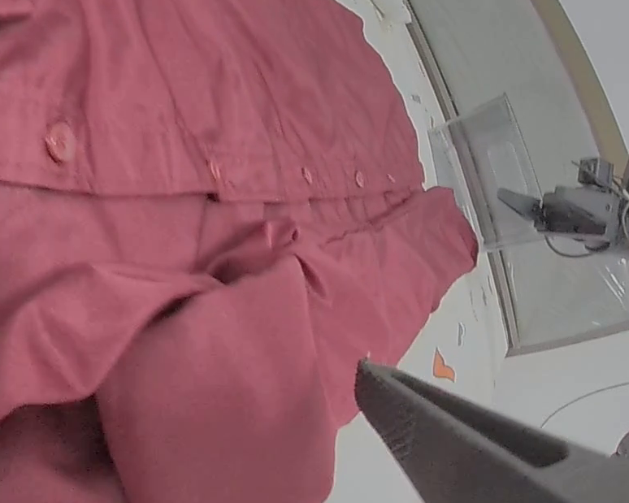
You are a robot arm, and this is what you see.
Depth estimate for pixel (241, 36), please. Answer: ~23 cm
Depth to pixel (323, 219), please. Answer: ~27 cm
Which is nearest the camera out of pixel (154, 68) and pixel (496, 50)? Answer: pixel (154, 68)
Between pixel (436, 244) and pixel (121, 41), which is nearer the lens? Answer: pixel (121, 41)
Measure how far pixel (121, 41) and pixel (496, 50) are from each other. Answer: ~118 cm
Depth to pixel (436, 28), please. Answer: ~114 cm
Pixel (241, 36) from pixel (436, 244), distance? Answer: ~31 cm
